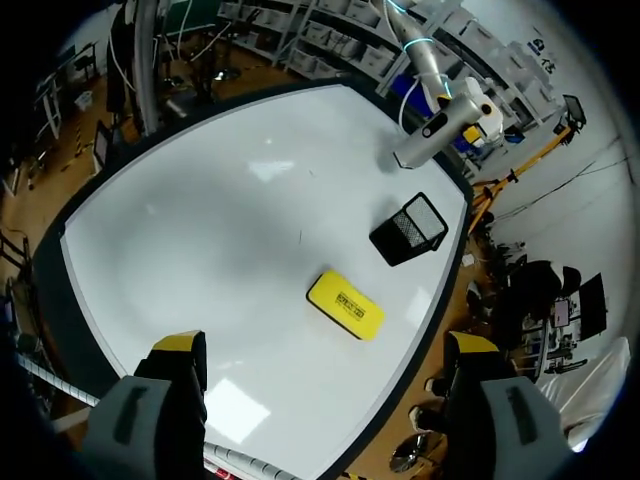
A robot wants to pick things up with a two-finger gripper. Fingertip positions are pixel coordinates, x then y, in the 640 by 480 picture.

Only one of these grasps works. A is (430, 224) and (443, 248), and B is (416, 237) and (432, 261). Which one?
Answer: B

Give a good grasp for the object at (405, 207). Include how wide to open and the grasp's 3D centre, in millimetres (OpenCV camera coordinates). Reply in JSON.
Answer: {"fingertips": [[395, 207], [428, 254]], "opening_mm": 90, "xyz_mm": [136, -21, 307]}

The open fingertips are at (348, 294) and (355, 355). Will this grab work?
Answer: No

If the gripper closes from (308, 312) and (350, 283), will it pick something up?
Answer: Yes

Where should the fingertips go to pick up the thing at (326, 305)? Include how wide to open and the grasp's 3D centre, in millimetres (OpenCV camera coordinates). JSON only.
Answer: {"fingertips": [[327, 332], [361, 288]], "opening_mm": 84, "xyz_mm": [28, 91, 285]}

